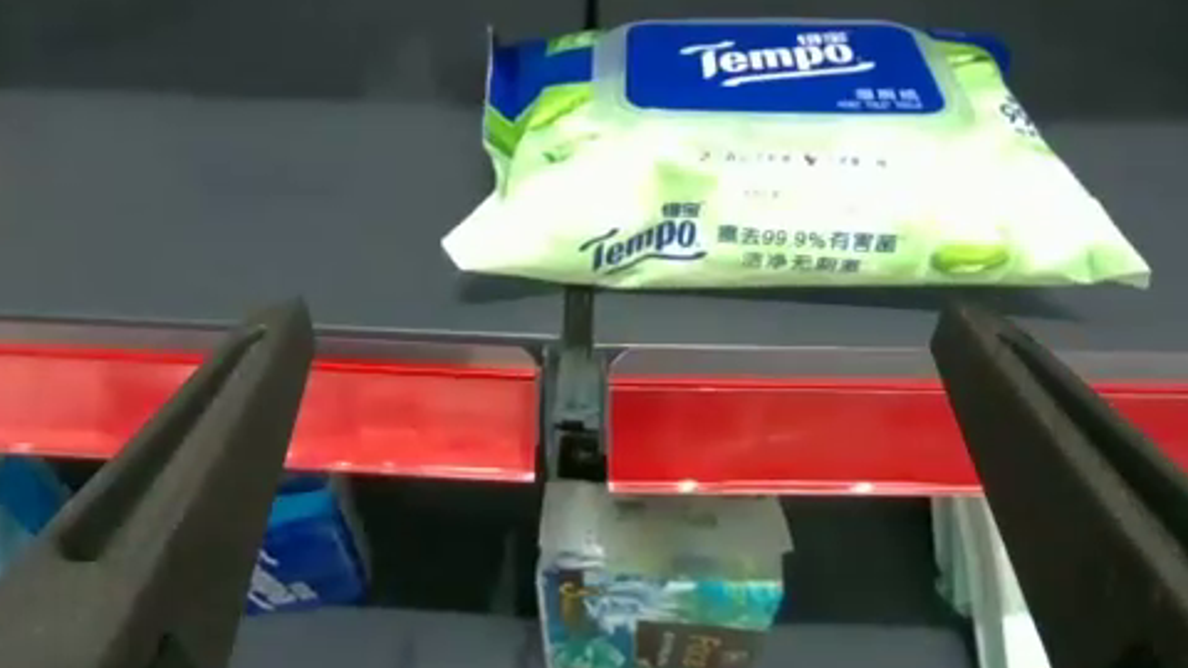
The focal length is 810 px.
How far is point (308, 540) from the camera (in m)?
0.576
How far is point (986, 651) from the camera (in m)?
0.539
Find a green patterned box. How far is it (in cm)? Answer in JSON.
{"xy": [664, 607], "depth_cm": 45.6}
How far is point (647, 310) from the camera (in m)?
0.263
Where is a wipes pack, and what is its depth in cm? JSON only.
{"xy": [795, 144], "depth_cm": 23.4}
